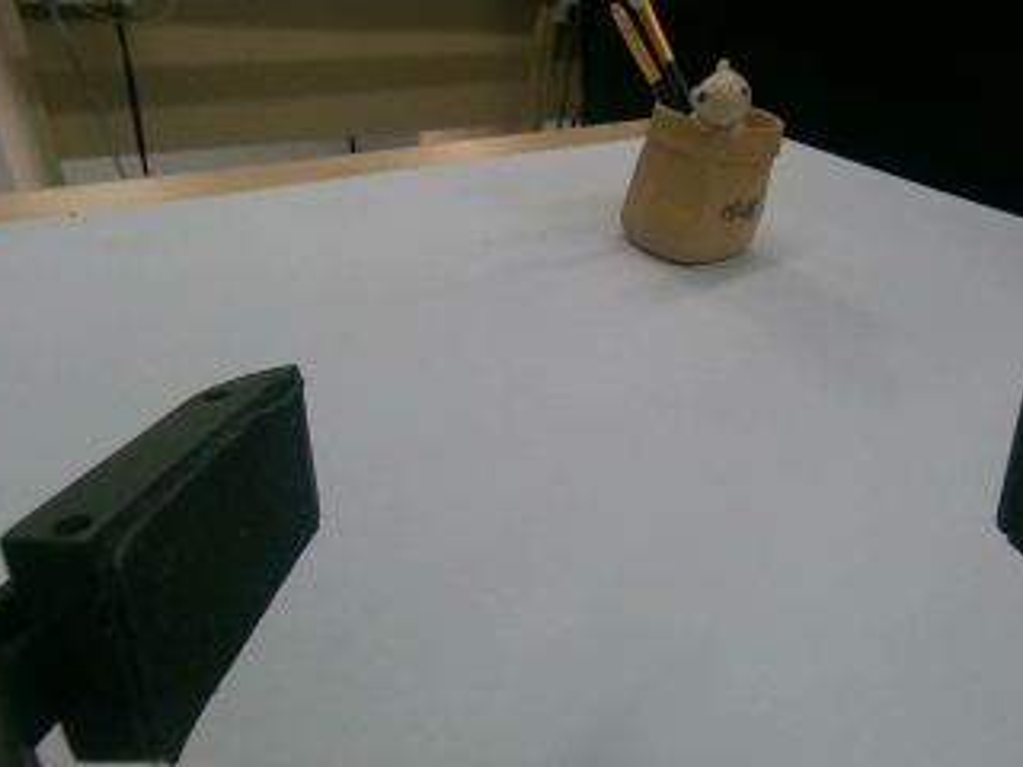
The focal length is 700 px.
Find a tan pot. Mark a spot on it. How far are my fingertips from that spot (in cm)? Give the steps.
Where the fingertips would meet: pixel (646, 396), depth ~ 11.2 cm
Tan pot: pixel (704, 167), depth ~ 36.7 cm
Forward = object depth - fingertip depth = 36.7 - 11.2 = 25.5 cm
Right of the fingertips ~ 5.4 cm
Down from the fingertips ~ -11.6 cm
Straight-line distance = sqrt(forward**2 + right**2 + down**2) = sqrt(25.5**2 + 5.4**2 + (-11.6)**2) = 28.5 cm
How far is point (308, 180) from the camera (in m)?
0.474
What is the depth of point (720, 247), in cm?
39.4
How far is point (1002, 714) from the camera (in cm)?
18.1
